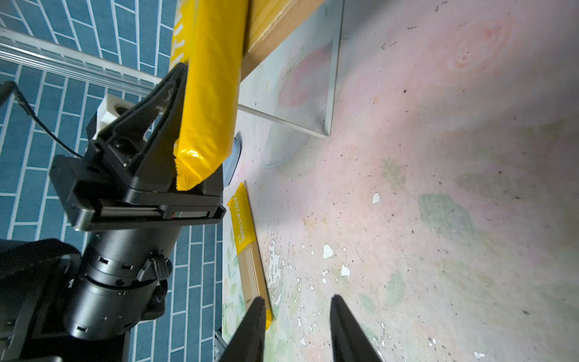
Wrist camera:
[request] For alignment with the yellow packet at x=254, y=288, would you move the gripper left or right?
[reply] left
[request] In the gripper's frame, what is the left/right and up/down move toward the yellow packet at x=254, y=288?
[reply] 3.0 in left, then 10.4 in down
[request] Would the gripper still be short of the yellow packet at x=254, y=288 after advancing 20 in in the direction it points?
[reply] no
